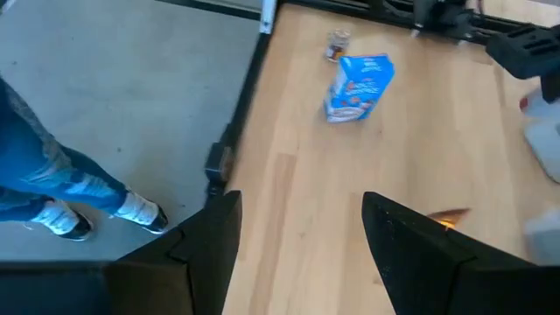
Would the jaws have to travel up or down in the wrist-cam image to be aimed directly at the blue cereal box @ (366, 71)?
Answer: up
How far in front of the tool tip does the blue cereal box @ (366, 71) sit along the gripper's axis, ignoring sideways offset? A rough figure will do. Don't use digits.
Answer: thirty-two centimetres
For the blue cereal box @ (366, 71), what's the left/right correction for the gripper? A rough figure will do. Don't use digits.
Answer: right: eleven centimetres
